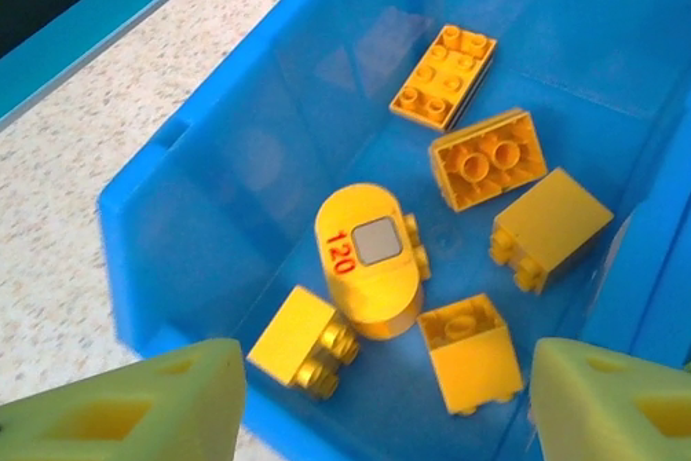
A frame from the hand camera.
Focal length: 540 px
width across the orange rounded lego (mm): 44
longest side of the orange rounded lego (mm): 68
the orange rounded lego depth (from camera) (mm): 228
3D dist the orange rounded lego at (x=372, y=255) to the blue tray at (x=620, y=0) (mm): 154
